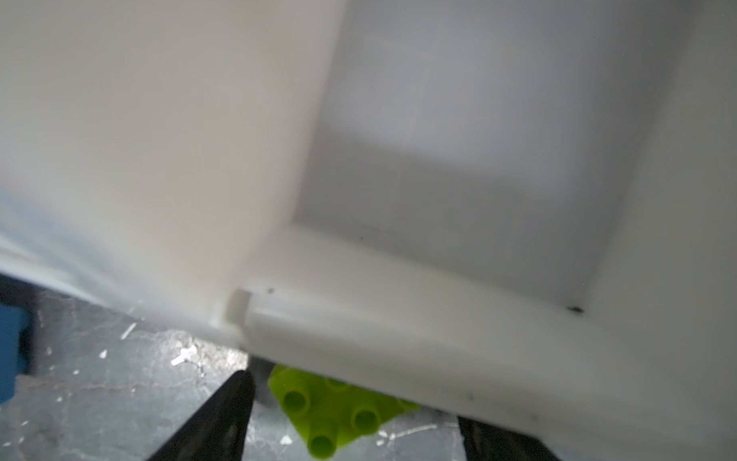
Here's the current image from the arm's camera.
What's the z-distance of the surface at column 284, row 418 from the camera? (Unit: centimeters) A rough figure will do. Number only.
10
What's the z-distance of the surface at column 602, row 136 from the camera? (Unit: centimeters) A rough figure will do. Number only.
9
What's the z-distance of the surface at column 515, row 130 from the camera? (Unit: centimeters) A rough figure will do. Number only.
9
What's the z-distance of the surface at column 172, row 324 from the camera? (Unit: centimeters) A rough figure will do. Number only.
9
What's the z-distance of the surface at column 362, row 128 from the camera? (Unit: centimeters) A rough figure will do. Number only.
8
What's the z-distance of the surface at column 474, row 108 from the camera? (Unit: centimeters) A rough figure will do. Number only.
8
